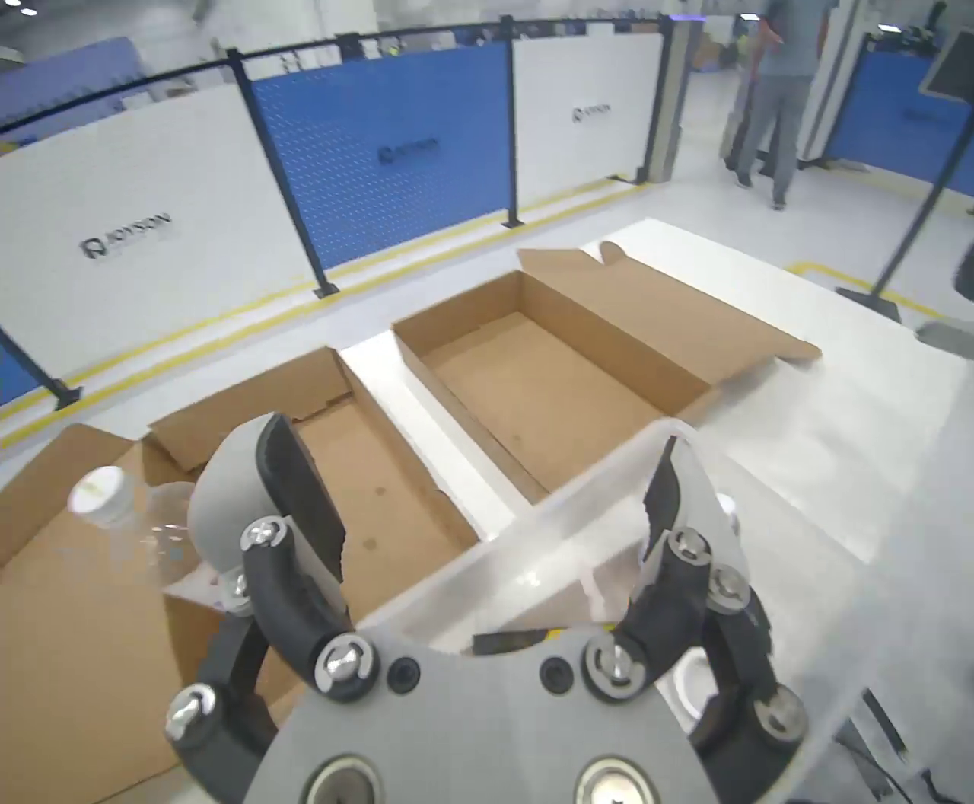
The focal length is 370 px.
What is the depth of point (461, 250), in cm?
239.7
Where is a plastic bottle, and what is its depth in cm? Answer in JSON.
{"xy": [143, 520], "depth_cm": 20.2}
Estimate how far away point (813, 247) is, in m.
2.154
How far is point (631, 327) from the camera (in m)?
0.434
